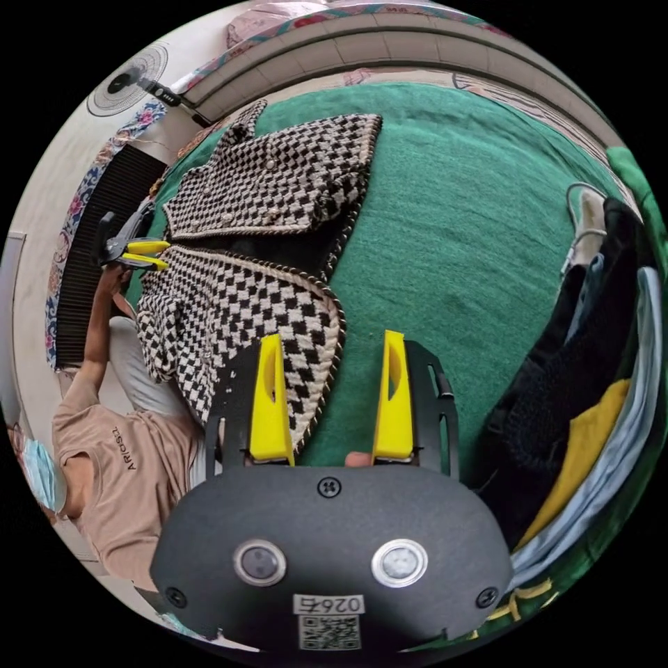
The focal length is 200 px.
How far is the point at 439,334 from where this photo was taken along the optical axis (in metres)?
0.210

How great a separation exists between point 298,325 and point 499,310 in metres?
0.249

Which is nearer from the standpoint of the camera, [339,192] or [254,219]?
[339,192]

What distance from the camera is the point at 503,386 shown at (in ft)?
0.593

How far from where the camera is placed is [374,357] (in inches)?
9.13

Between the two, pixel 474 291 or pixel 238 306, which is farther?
pixel 238 306

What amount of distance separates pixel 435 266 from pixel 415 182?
0.137 m

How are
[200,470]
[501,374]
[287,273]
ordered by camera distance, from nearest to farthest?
[501,374], [287,273], [200,470]

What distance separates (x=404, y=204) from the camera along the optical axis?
223 mm

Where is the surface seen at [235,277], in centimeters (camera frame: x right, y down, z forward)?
(-16.8, -9.9, 28.8)

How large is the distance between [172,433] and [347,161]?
2.585ft

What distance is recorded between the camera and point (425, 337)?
21.4 cm

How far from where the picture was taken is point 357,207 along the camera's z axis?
23.7 cm

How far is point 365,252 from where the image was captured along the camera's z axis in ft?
0.781

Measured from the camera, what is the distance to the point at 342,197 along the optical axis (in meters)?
0.216

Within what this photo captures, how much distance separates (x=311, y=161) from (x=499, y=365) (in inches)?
16.05

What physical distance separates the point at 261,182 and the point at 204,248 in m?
0.203

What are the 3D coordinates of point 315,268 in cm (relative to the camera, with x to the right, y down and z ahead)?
(-3.0, -9.6, 25.8)

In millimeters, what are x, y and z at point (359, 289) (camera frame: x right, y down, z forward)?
(27, -61, 240)

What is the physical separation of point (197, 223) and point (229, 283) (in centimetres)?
28.6

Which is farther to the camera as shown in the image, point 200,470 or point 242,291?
point 200,470

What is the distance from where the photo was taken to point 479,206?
18.8cm

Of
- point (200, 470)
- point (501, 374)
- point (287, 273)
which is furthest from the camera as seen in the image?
point (200, 470)
